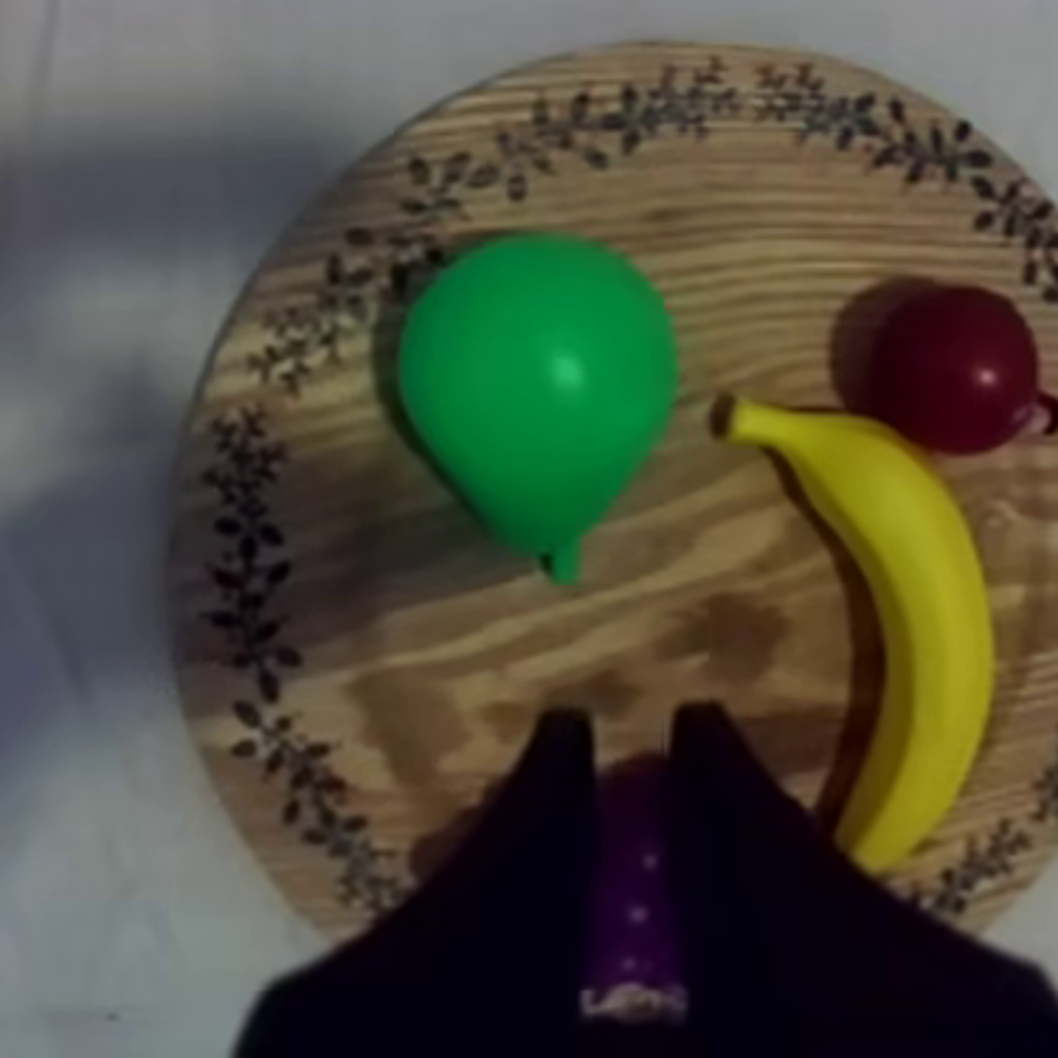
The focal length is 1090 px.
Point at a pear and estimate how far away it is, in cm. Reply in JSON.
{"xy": [536, 367], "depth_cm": 25.7}
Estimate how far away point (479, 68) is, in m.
0.30
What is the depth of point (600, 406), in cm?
26.3
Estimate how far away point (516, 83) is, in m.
0.29
